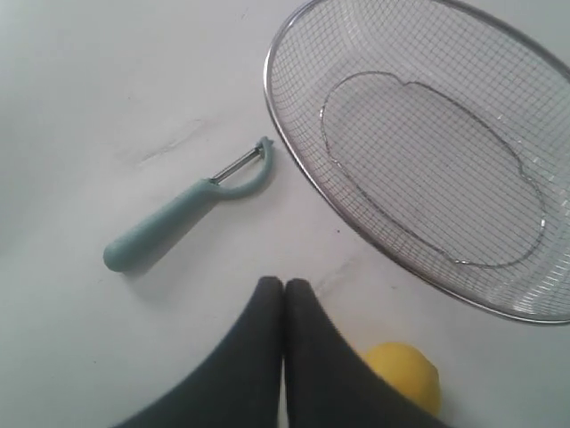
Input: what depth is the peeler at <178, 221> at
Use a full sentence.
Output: From where the picture was taken, the peeler at <178, 221> is about 35.1 cm away.
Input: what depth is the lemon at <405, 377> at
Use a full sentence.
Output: From where the picture was taken, the lemon at <405, 377> is about 27.0 cm away.
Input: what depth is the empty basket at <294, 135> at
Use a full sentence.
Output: From where the picture was taken, the empty basket at <294, 135> is about 34.1 cm away.
